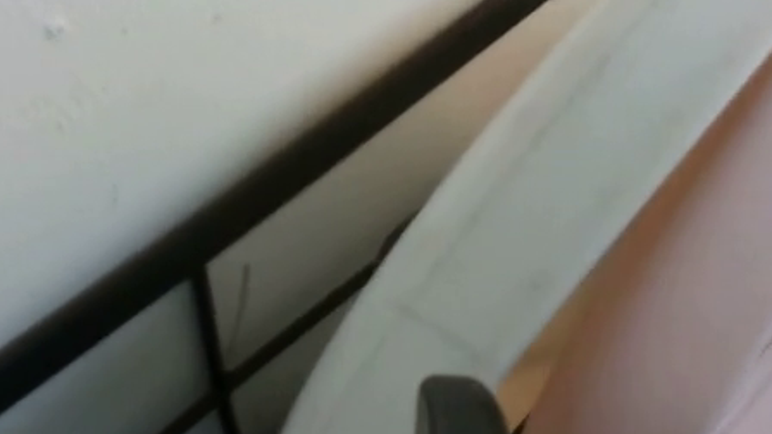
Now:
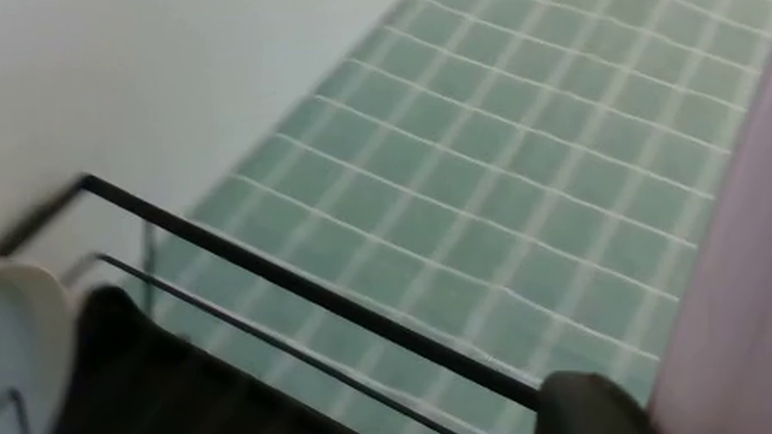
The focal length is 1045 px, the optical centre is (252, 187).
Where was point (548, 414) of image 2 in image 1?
on the gripper
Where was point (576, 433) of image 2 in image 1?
on the gripper
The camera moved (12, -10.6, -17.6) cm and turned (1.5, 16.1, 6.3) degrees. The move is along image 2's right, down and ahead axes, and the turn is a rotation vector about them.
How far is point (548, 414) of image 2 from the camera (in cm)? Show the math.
Match in image 1: it moves with the camera, so can't triangulate
Estimated depth: about 10.9 cm
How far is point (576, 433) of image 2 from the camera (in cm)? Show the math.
Match in image 1: it moves with the camera, so can't triangulate
Estimated depth: about 9.8 cm
